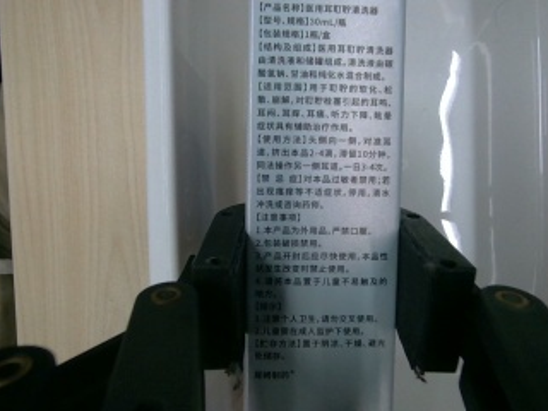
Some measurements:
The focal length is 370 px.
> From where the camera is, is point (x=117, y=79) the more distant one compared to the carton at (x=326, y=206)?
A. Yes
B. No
A
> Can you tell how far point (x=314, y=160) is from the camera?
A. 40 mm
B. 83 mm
B
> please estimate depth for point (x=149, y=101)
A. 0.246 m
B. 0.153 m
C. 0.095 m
C
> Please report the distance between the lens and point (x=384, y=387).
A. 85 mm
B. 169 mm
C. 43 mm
A
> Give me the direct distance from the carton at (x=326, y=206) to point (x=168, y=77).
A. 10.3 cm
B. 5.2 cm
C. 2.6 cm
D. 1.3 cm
B
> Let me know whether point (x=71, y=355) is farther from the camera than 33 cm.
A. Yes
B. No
B
